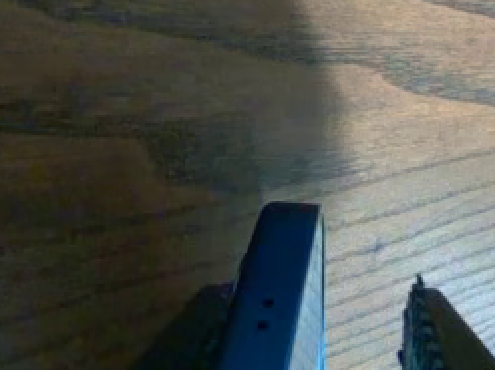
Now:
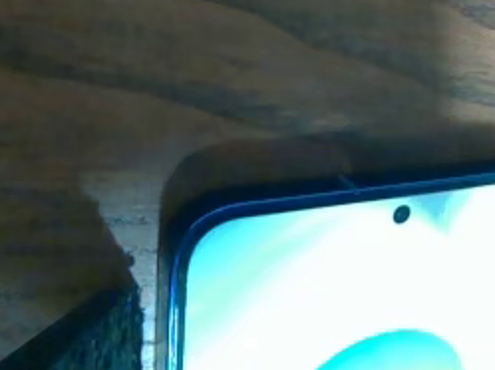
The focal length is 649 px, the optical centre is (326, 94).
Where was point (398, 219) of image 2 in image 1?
moved
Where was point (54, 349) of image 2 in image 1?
on the gripper
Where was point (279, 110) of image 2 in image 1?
[33, 106]
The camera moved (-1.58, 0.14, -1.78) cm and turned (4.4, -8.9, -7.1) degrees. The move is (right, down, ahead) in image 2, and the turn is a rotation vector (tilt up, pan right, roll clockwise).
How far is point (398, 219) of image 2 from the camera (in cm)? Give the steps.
Match in image 1: it moved, so can't triangulate
Depth by eye ≈ 10.6 cm
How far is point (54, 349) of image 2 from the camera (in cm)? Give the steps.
Match in image 1: it moves with the camera, so can't triangulate
Depth by eye ≈ 7.7 cm
